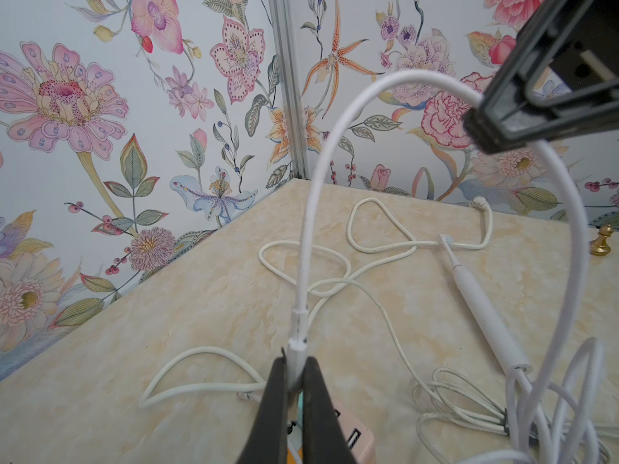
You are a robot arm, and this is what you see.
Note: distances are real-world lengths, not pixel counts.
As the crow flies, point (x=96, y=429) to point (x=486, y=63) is 29.9 inches.
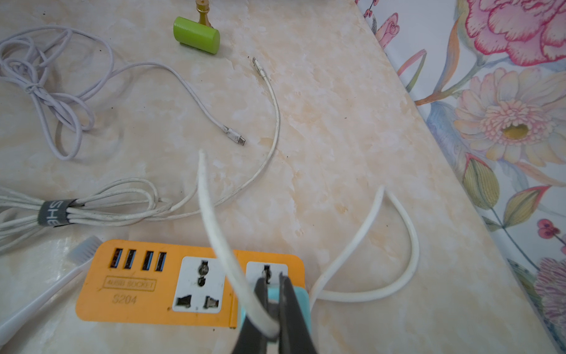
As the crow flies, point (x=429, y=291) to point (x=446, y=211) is 4.0 inches.
